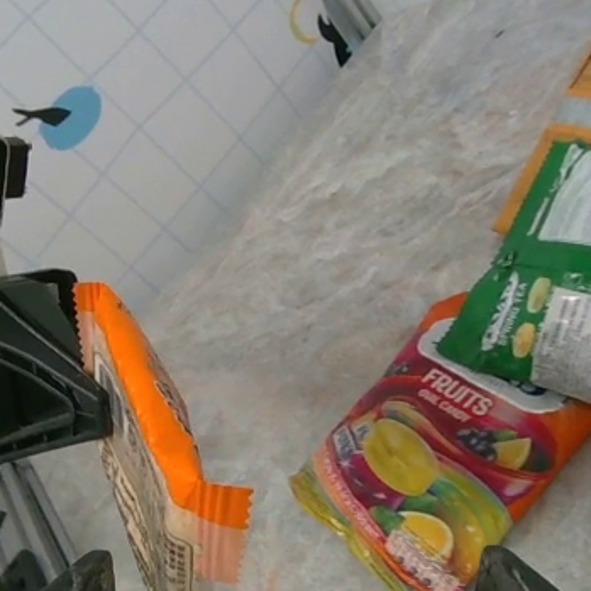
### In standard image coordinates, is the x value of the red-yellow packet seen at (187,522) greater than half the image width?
no

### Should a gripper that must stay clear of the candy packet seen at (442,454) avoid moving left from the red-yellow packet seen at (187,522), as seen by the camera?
no

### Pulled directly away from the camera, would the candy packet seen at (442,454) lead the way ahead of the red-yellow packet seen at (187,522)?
yes

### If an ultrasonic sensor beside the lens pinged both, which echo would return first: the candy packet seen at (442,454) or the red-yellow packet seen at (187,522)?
the red-yellow packet

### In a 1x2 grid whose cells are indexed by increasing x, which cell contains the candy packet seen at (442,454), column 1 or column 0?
column 1

